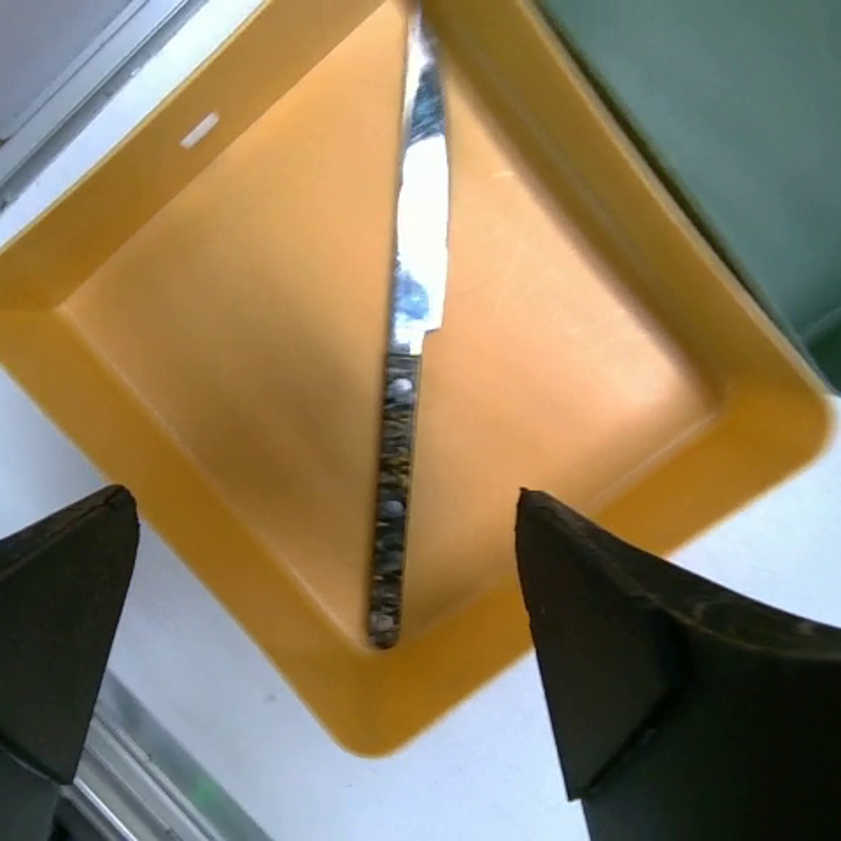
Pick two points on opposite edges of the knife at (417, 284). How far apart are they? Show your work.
True size ≈ 21.8 cm
Edge pixels: (393, 644), (434, 52)
Apparent size = √((434 − 393)² + (644 − 52)²) = 593 px
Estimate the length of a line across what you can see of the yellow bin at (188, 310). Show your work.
True size ≈ 18.0 cm
Edge pixels: (179, 555), (630, 147)
Apparent size = √((630 − 179)² + (555 − 147)²) = 608 px
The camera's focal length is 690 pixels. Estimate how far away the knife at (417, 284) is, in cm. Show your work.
Distance = focal length × true size / apparent size = 690 × 21.8 / 593 = 25.4 cm
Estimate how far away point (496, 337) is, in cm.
25.2
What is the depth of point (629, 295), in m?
0.244
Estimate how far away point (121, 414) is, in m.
0.252
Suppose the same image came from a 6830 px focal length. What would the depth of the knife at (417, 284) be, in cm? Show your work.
Distance = focal length × true size / apparent size = 6830 × 21.8 / 593 = 251.1 cm
